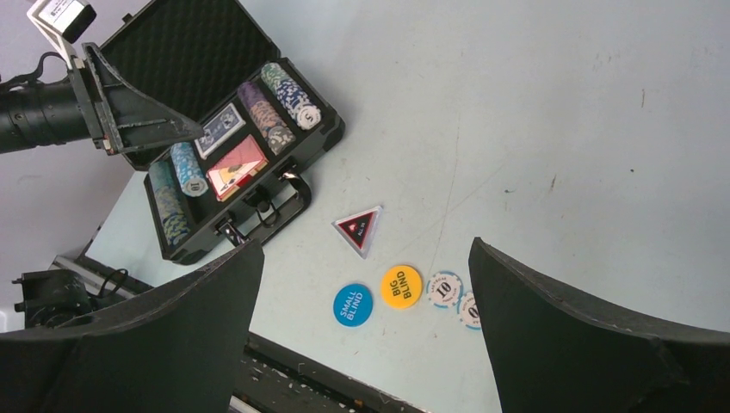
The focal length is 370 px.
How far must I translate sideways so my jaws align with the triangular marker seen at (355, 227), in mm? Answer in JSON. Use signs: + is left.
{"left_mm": 14}
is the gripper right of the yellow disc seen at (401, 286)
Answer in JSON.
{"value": false}
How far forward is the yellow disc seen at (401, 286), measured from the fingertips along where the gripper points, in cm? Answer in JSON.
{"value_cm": 11.7}
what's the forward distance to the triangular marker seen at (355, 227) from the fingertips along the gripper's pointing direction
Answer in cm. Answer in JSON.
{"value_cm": 20.6}
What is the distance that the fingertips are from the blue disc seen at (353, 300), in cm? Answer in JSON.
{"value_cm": 31.1}
